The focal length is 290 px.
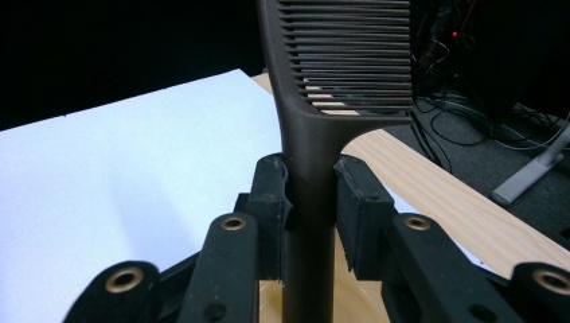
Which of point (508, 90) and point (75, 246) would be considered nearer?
point (75, 246)

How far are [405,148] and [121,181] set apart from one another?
32.7cm

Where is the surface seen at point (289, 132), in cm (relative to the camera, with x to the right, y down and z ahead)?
(0.2, -0.9, 9.5)

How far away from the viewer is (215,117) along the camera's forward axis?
37.2 cm

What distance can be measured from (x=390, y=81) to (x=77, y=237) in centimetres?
26.6

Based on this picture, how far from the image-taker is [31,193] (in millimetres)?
271

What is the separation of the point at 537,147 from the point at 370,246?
1.78 meters

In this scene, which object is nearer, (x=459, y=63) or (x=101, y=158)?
(x=101, y=158)

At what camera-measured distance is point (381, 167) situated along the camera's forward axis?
1.088 feet

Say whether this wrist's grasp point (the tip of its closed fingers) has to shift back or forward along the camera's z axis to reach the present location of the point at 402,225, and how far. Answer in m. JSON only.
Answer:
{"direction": "back", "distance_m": 0.043}

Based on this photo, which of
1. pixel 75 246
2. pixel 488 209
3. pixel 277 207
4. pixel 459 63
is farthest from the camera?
pixel 459 63

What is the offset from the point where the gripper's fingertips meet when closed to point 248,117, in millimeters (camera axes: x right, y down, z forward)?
(-55, -62, 262)

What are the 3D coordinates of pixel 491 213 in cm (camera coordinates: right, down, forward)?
(21.1, 5.3, 29.6)

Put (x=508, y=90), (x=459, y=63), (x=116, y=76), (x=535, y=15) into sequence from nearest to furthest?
(x=116, y=76) < (x=535, y=15) < (x=508, y=90) < (x=459, y=63)

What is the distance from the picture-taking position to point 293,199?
0.321 feet

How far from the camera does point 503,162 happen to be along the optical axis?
134.1cm

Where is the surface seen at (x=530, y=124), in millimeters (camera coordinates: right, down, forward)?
(1323, -197, 1561)

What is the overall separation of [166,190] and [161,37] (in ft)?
1.41

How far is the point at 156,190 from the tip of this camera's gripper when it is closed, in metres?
0.21

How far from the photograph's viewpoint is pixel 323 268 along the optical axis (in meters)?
0.10

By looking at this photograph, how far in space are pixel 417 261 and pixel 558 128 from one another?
6.486ft

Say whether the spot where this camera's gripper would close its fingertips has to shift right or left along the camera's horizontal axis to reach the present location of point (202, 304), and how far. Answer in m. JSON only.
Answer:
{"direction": "left", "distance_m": 0.022}

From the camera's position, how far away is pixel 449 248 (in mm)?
61

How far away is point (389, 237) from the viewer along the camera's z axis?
71 millimetres

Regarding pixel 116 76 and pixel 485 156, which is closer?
pixel 116 76

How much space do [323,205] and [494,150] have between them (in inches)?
64.90

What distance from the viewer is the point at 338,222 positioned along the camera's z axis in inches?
3.76
